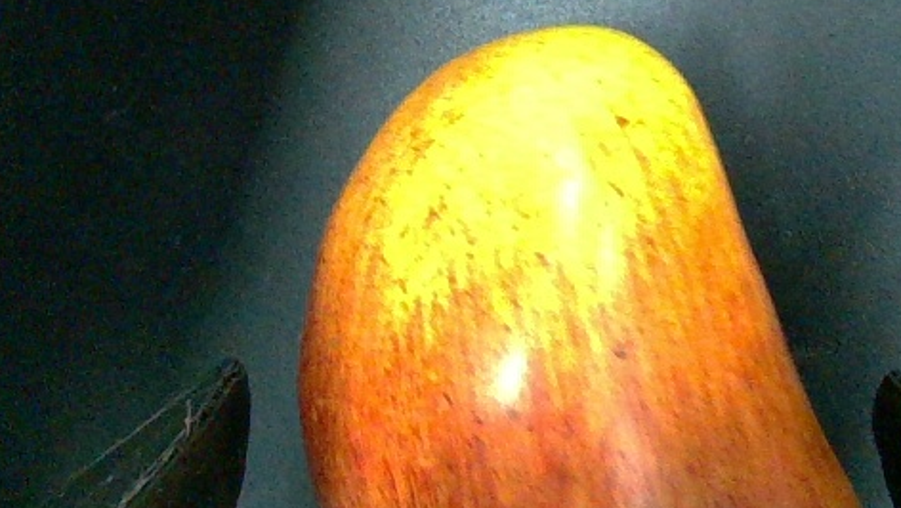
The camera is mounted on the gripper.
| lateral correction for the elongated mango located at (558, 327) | Left 2 millimeters |
